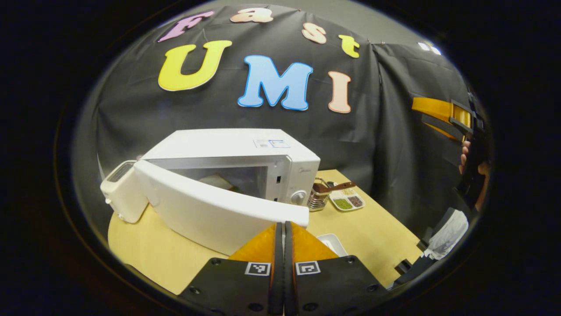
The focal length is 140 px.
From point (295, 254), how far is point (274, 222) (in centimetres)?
6.7

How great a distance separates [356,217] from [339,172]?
0.446 metres

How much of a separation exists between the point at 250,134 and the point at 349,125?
685 millimetres

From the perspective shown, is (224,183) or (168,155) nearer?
(168,155)

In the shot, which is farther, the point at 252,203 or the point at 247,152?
the point at 247,152

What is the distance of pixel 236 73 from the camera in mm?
510

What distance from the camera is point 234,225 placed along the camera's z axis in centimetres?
16.1

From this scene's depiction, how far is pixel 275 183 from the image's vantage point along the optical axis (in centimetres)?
36.7

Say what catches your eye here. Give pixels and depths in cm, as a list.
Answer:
- microwave door (210, 210): 15.6 cm
- food (217, 181): 46.2 cm

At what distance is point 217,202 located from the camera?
150 millimetres

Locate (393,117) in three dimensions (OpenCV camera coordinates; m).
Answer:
(0.807, -0.350, 0.716)

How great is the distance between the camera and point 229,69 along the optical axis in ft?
1.592

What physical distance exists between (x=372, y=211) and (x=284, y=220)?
60.4 cm

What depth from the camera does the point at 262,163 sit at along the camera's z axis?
317mm

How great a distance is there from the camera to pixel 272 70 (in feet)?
1.818

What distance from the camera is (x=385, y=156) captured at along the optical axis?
81.1cm

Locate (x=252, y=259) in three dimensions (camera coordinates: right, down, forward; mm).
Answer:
(-19, 77, 72)
